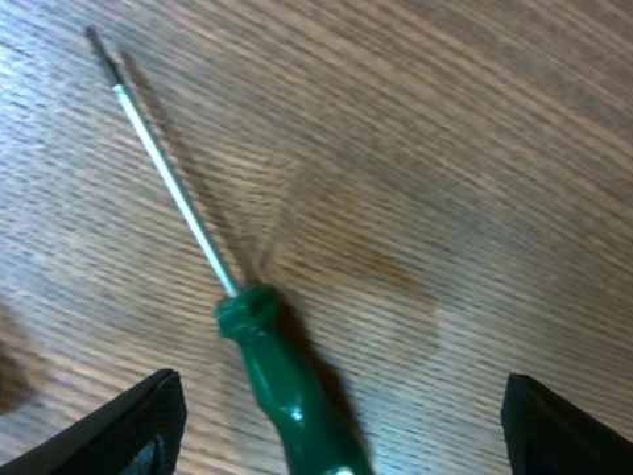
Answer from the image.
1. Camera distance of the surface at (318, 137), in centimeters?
Close to 10.7 cm.
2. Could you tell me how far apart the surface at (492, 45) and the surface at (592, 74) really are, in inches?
Around 1.2 in.
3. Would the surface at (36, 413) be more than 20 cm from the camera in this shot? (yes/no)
No.
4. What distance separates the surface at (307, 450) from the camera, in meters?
Depth: 0.107 m.
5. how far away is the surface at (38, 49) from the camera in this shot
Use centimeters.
Close to 9.9 cm.
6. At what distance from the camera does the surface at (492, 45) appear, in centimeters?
10.7 cm.
